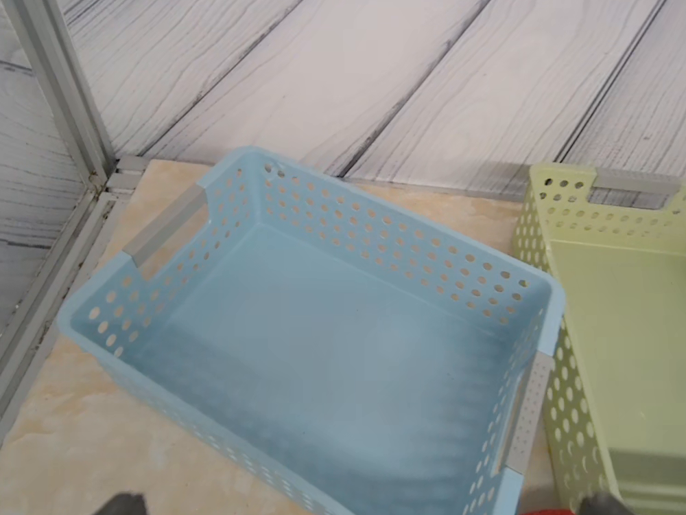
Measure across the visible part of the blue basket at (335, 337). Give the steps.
Real size ≈ 28.9 cm
Opposite edges: (156, 219), (528, 456)
Apparent size = √((528 - 156)² + (456 - 219)²) = 441 px
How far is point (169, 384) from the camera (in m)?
0.349
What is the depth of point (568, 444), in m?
0.319
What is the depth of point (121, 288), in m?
0.325
